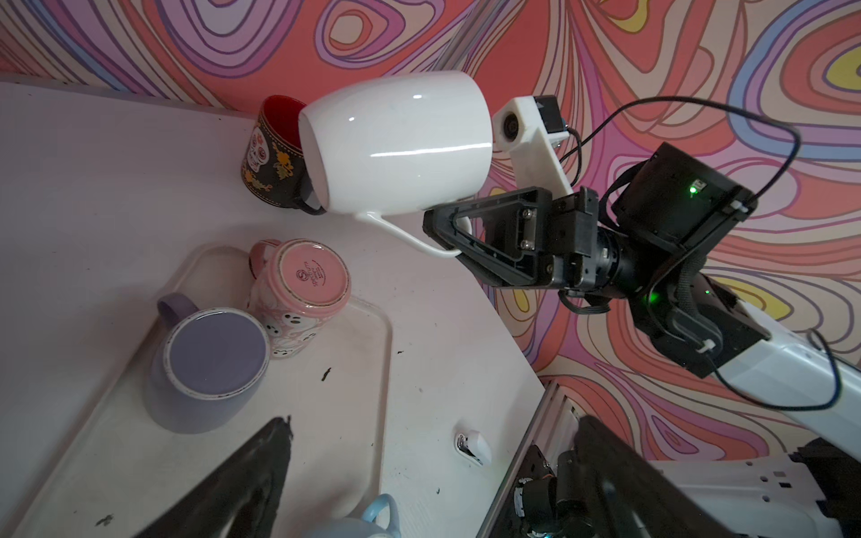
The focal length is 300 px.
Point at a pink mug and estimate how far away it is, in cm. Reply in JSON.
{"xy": [300, 290], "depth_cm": 28.8}
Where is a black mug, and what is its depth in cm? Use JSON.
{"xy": [276, 178], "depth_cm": 42.5}
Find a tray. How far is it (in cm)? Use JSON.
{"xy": [127, 469], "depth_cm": 24.2}
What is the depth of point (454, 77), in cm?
17.9
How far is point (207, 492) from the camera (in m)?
0.065
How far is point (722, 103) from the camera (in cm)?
47.9
